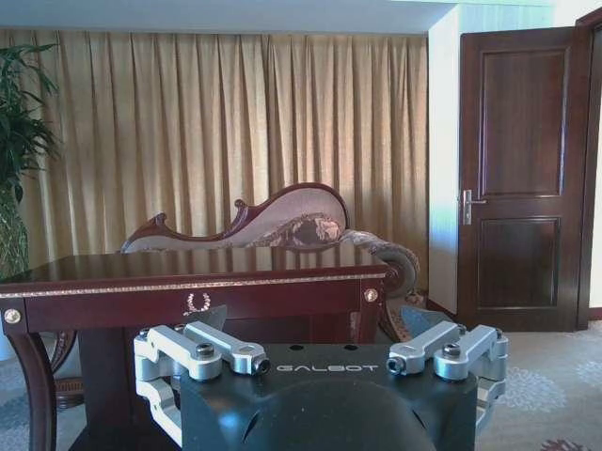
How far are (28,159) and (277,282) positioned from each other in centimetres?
235.3

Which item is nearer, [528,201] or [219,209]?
[528,201]

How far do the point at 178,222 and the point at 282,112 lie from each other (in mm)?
1324

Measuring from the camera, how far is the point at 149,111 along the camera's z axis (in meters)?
3.077

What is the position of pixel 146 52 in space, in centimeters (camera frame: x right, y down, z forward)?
(-124.6, -145.5, 302.1)

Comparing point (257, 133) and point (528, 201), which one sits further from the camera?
point (257, 133)

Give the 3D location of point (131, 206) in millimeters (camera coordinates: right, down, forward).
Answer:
(-1421, -186, 3148)

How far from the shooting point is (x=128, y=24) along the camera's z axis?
2771mm

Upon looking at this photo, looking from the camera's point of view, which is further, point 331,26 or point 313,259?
point 331,26

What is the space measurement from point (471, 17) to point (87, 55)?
2.934m

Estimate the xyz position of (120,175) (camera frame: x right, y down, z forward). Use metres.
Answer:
(-1.492, -0.447, 3.106)

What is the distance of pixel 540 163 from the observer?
2426 millimetres

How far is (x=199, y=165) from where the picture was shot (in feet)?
10.383

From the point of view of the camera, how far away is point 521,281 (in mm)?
2518

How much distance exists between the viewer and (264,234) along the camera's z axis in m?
2.541

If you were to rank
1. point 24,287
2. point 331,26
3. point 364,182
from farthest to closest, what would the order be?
point 364,182
point 331,26
point 24,287

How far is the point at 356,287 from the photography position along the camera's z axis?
1172 mm

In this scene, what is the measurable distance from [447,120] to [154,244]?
7.449 feet

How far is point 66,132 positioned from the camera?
3.011m

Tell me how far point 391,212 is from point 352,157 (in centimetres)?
62.9

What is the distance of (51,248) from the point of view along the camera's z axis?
121.55 inches

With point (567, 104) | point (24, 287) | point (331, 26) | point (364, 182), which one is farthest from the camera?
point (364, 182)

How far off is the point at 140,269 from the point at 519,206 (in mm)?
2389
